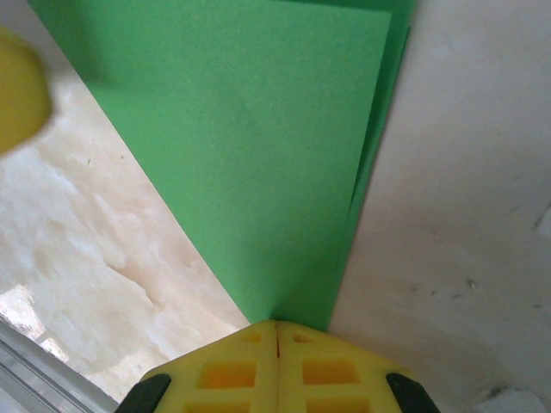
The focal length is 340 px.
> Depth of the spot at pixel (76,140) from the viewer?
about 10.6 centimeters
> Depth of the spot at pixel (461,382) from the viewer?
about 7.3 centimeters
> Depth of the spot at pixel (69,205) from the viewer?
about 12.1 centimeters
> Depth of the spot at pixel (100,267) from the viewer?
about 12.6 centimeters
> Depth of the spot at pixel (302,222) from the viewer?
about 7.5 centimeters
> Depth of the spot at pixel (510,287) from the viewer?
about 6.1 centimeters
